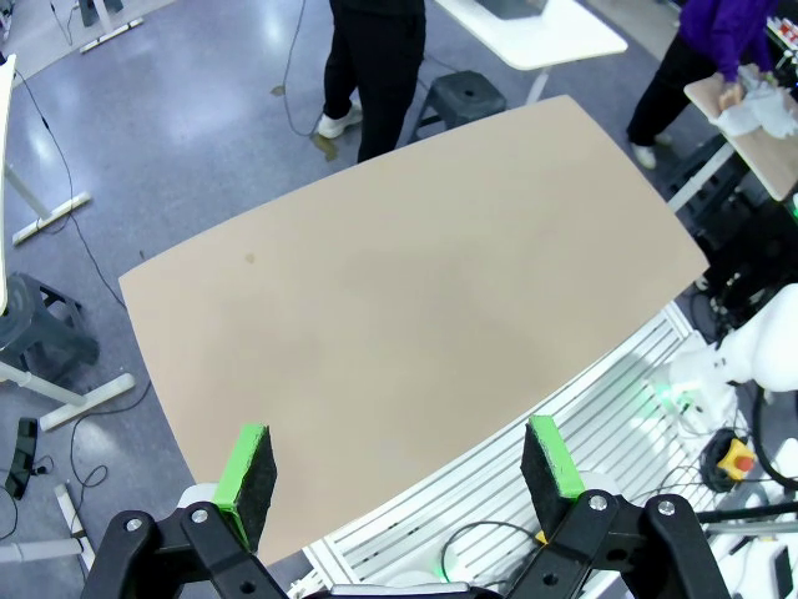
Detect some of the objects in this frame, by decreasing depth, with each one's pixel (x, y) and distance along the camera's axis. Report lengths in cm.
- dark gray plastic stool: [463, 97], 167.7 cm
- white table: [74, 403], 138.9 cm
- white table: [773, 161], 136.0 cm
- white table: [565, 31], 126.0 cm
- dark gray plastic stool: [26, 322], 117.6 cm

